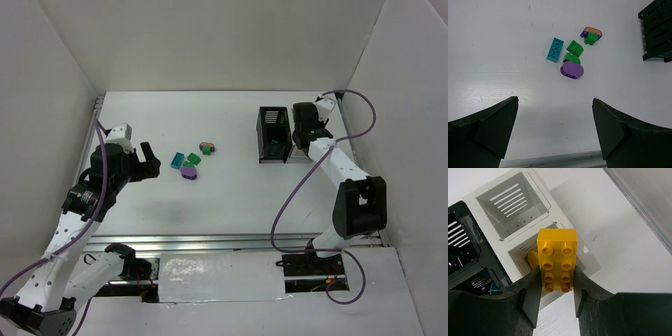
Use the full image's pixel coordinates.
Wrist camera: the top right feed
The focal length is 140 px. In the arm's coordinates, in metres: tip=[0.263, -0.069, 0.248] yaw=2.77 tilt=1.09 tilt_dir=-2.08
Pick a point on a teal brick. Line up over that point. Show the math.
Teal brick: pixel (555, 49)
Where the gripper would land: (535, 107)
Offset right in the image ≈ 0.048 m
Offset up in the image ≈ 0.166 m
Image right, in the arm's axes = (cos(yaw), sin(yaw)) = (cos(2.77), sin(2.77)) = (-0.932, 0.363)
Image up, in the arm's axes = (-sin(yaw), cos(yaw)) = (-0.363, -0.932)
Move = offset right × image right + offset up × image up = 0.048 × (-0.932, 0.363) + 0.166 × (-0.363, -0.932) = (-0.105, -0.137) m
Goal = tip + move = (0.263, -0.069) + (-0.105, -0.137) = (0.158, -0.206) m
Distance to move = √((-0.105)² + (-0.137)²) = 0.173 m
Lined up before moving (within 0.02 m)? 0.173 ≥ 0.02, so no
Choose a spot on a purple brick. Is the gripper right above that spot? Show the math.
Purple brick: pixel (572, 69)
Where the gripper would land: (535, 107)
Offset right in the image ≈ 0.094 m
Offset up in the image ≈ 0.103 m
Image right, in the arm's axes = (cos(yaw), sin(yaw)) = (cos(2.77), sin(2.77)) = (-0.932, 0.363)
Image up, in the arm's axes = (-sin(yaw), cos(yaw)) = (-0.363, -0.932)
Move = offset right × image right + offset up × image up = 0.094 × (-0.932, 0.363) + 0.103 × (-0.363, -0.932) = (-0.125, -0.062) m
Goal = tip + move = (0.263, -0.069) + (-0.125, -0.062) = (0.138, -0.131) m
Distance to move = √((-0.125)² + (-0.062)²) = 0.140 m
Lined up (within 0.02 m)? 0.140 ≥ 0.02, so no
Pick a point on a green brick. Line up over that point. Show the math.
Green brick: pixel (574, 47)
Where the gripper would land: (535, 107)
Offset right in the image ≈ 0.106 m
Offset up in the image ≈ 0.176 m
Image right, in the arm's axes = (cos(yaw), sin(yaw)) = (cos(2.77), sin(2.77)) = (-0.932, 0.363)
Image up, in the arm's axes = (-sin(yaw), cos(yaw)) = (-0.363, -0.932)
Move = offset right × image right + offset up × image up = 0.106 × (-0.932, 0.363) + 0.176 × (-0.363, -0.932) = (-0.163, -0.126) m
Goal = tip + move = (0.263, -0.069) + (-0.163, -0.126) = (0.100, -0.195) m
Distance to move = √((-0.163)² + (-0.126)²) = 0.206 m
Lined up before moving (within 0.02 m)? 0.206 ≥ 0.02, so no
